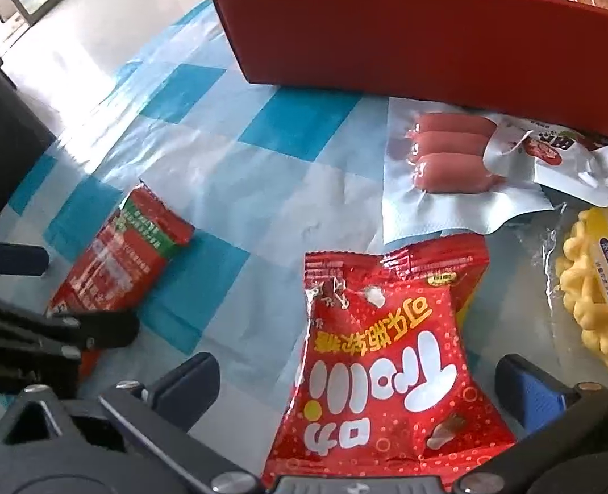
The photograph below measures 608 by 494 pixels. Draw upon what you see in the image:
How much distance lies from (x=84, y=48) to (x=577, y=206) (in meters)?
1.557

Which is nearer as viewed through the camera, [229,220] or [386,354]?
[386,354]

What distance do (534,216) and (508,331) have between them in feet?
0.161

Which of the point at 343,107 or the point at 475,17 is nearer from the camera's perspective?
the point at 475,17

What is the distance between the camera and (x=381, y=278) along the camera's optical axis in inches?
5.55

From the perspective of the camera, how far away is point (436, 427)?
10.5cm

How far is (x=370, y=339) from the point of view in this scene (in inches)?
5.14

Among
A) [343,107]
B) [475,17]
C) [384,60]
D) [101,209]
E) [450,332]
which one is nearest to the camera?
[450,332]

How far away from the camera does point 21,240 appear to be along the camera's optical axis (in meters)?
0.274

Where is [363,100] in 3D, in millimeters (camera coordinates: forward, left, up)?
(224, -32, 81)

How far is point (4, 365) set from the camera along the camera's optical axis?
0.122 m

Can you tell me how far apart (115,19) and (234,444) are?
1569mm

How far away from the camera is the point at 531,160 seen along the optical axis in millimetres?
139

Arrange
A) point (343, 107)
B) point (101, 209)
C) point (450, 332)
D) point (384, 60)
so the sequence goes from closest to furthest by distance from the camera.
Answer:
point (450, 332) → point (384, 60) → point (343, 107) → point (101, 209)

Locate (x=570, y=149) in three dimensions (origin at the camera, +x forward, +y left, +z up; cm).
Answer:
(13.8, -10.2, 3.9)

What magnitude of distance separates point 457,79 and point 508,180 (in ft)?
0.222

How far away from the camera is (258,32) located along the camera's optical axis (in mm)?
213

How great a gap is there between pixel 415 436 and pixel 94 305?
173 millimetres

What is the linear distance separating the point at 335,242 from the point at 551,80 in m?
0.125

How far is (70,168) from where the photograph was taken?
0.289 m

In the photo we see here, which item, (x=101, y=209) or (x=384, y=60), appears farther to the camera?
(x=101, y=209)

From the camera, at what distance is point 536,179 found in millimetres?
136

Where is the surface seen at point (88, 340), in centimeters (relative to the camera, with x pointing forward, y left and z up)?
(16.5, 9.5, -3.9)
